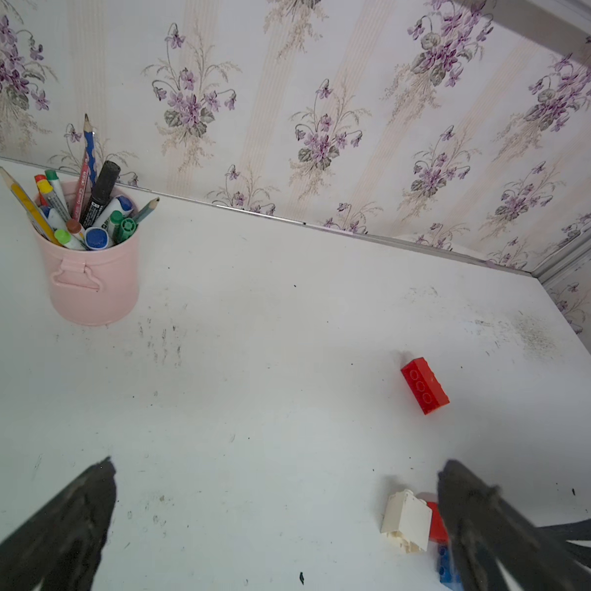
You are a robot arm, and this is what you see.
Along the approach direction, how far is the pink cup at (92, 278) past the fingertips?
8.7 inches
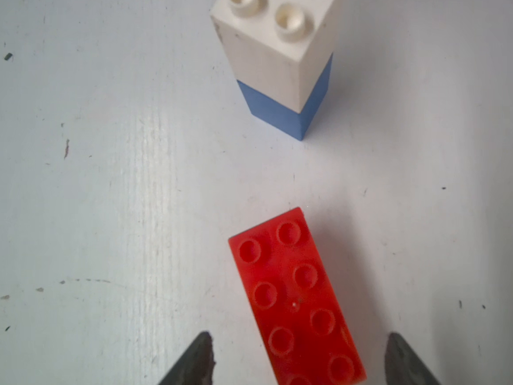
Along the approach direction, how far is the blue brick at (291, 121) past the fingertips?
2.8 inches
